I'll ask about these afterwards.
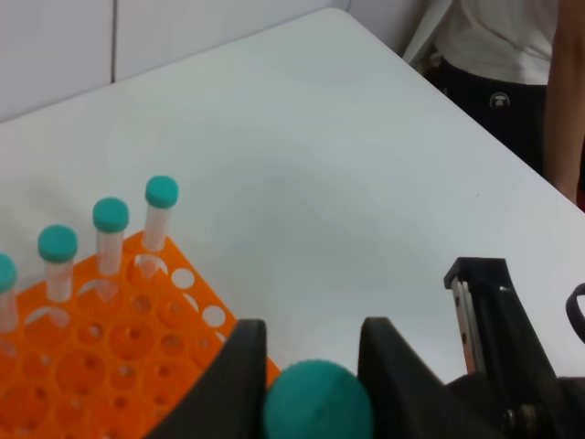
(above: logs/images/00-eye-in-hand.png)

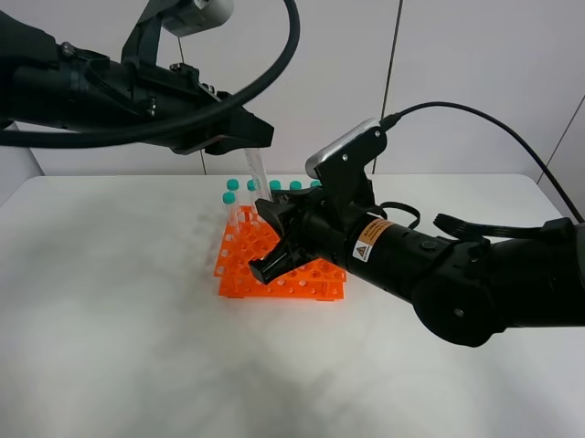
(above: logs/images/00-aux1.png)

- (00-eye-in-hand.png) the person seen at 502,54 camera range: 0.876 metres.
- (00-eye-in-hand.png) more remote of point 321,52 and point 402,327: Point 321,52.
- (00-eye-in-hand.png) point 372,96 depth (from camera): 0.594 metres.
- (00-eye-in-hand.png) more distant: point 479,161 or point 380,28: Point 380,28.
